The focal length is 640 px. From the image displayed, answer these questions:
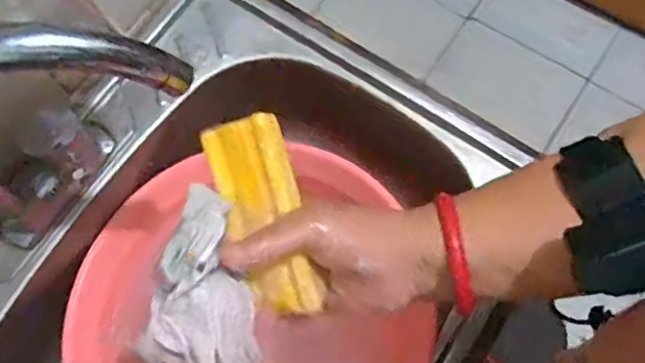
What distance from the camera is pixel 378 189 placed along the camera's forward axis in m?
0.58

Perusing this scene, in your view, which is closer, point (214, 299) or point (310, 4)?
point (214, 299)

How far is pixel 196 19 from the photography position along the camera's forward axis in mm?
615

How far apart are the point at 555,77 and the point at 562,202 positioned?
3.781 ft

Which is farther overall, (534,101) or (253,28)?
(534,101)

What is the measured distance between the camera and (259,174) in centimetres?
37.3

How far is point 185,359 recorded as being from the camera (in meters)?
0.37

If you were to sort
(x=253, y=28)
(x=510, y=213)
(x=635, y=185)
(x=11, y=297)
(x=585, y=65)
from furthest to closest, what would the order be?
(x=585, y=65) > (x=253, y=28) > (x=11, y=297) > (x=510, y=213) > (x=635, y=185)

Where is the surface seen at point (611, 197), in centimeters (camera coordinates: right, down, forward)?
(14.7, 0.8, 32.4)

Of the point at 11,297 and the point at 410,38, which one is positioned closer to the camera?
the point at 11,297

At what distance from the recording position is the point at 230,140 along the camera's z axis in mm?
377

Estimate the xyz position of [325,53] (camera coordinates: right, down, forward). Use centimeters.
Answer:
(0.2, -12.0, 59.8)

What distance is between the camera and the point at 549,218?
33.9cm

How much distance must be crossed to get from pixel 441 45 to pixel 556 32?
25.0cm

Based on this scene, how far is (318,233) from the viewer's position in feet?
1.17

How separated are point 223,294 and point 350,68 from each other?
0.30 metres

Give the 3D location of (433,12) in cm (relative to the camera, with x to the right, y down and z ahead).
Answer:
(24.9, -37.7, 142.0)

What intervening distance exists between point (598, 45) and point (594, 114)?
0.15m

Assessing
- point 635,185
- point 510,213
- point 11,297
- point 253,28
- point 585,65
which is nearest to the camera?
point 635,185

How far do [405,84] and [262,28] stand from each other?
14.8 centimetres

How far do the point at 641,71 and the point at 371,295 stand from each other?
1.20 m

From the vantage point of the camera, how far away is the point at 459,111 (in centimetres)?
57.9

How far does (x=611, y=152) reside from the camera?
0.34 m
